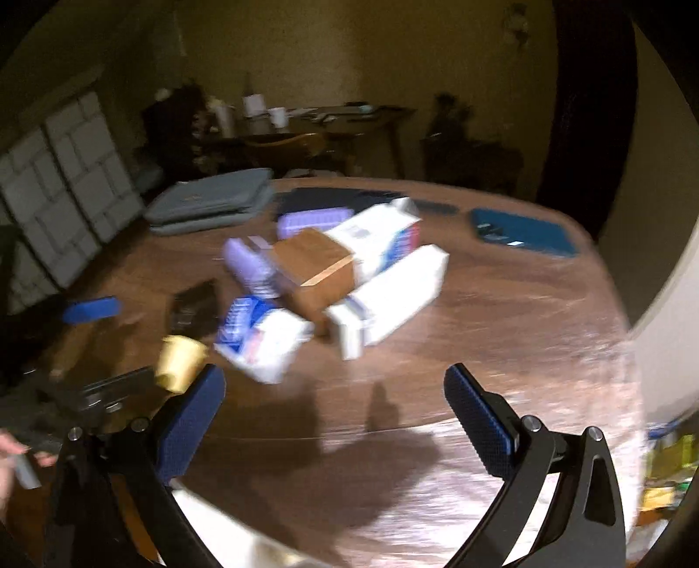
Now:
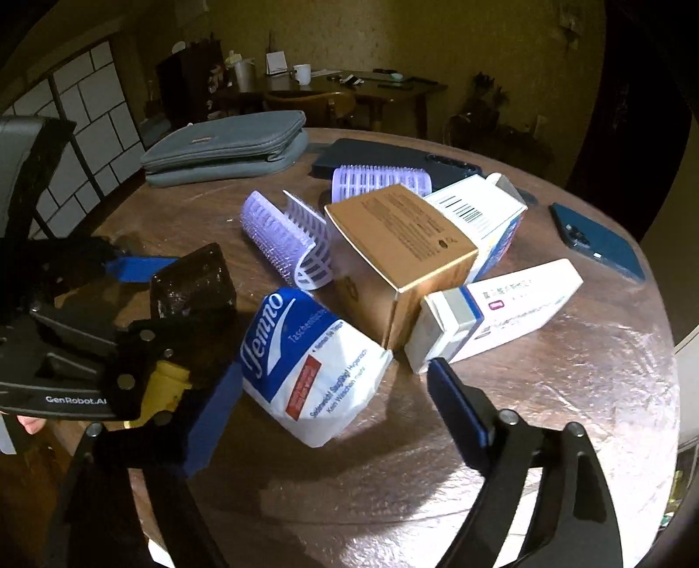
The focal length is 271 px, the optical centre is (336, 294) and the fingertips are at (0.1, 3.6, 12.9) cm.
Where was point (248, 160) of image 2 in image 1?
[226, 213]
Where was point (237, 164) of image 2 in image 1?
[218, 217]
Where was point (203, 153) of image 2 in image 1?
[192, 210]
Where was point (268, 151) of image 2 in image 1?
[240, 206]
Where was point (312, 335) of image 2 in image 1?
[258, 317]
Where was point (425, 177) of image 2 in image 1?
[343, 213]
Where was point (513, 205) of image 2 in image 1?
[404, 221]
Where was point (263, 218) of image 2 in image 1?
[237, 256]
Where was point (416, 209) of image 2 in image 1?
[315, 240]
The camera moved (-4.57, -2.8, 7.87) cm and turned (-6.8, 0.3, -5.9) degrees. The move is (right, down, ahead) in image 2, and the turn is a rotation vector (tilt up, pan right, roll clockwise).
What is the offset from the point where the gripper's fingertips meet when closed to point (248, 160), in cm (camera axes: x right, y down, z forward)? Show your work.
Same point in image 1: (226, 213)
Lens distortion: too large to triangulate
Depth by eye ≈ 23.5 cm
Right of the camera ≈ -8.7 cm
Down from the camera ≈ -13.4 cm
From the fingertips = (right, down, depth) - fingertips = (-8.7, -13.4, 23.5) - (0.1, 3.6, 12.9) = (-8.8, -17.0, 10.6) cm
Is that point where the fingertips would close? no
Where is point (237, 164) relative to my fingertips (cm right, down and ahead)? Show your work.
Same point in image 1: (218, 217)
Lens distortion: large, but it has little effect on this depth
With the camera's turn undone = (218, 217) rotated by (6.8, -0.3, 5.9) degrees = (222, 168)
Parallax in x = 222 - 237 = -15 px
Pixels from centre = 222 - 336 = -114 px
Depth = (focal length × move right - pixels from centre × move ahead) / parallax = (271 × (-4.57) - (-114) × 7.87) / (-15) = (-1238.47 - (-897.18)) / (-15) = -341.29 / (-15) = 22.8 cm
Right of the camera ≈ -9.7 cm
Down from the camera ≈ -12.6 cm
From the fingertips = (right, down, depth) - fingertips = (-9.7, -12.6, 22.8) - (0.1, 3.6, 12.9) = (-9.8, -16.2, 9.9) cm
Is that point where the fingertips would close? no
